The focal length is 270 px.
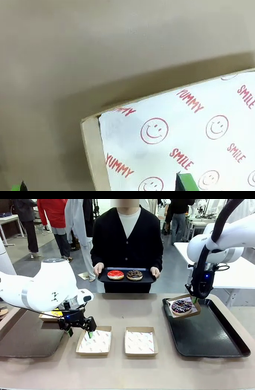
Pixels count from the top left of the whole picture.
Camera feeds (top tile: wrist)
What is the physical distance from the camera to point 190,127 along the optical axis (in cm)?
17.5

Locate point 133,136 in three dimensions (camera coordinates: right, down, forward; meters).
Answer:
(0.004, 0.026, 0.168)

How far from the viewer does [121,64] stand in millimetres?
154

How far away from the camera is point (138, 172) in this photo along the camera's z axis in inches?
6.97

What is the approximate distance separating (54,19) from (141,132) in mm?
86

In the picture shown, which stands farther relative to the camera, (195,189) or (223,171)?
(223,171)

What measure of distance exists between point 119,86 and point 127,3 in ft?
0.158

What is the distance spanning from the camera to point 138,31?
15.0 cm

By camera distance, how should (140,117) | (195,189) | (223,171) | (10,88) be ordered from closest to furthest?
(195,189) → (10,88) → (140,117) → (223,171)

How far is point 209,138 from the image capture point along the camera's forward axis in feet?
0.596

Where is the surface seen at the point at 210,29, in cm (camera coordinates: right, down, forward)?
(5.1, -4.1, 15.9)

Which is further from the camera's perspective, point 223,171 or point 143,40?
point 223,171

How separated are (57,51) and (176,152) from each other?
4.02 inches

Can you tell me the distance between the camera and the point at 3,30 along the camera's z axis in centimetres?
13.3

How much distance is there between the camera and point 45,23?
0.137 meters

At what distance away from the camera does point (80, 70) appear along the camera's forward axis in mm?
149

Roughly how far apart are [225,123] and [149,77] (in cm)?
6.7
